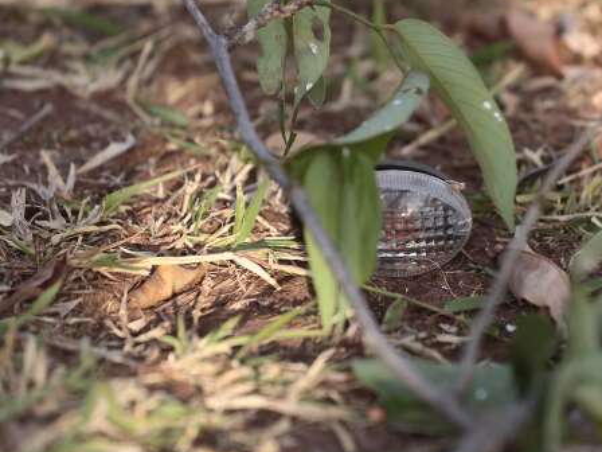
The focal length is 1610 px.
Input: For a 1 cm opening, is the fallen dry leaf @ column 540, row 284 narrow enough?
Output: No.
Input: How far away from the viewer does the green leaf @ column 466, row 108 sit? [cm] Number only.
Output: 72.6
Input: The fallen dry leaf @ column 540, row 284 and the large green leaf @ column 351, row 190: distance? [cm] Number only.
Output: 11.1
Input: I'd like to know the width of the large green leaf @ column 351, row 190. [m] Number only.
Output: 0.038
